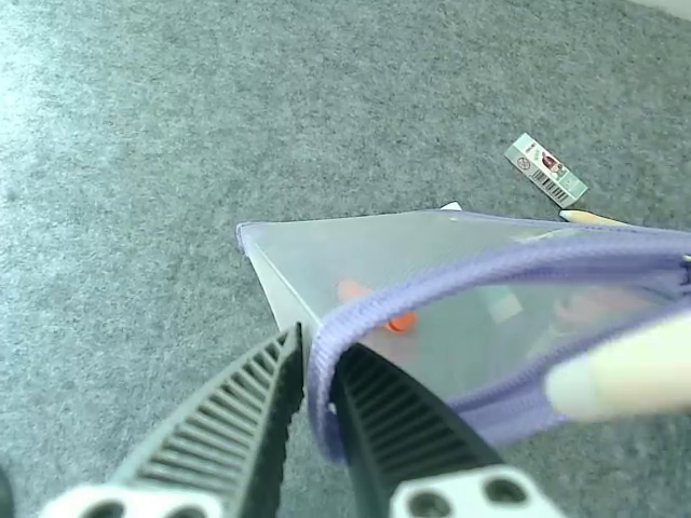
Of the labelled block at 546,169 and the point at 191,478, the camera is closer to the point at 191,478.
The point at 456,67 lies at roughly 37.7 cm from the camera.
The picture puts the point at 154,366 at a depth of 26.8 cm.
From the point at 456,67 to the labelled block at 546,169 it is 10.5 cm.
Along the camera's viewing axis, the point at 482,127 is 36.1 cm out.
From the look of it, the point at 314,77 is 35.3 cm from the camera.
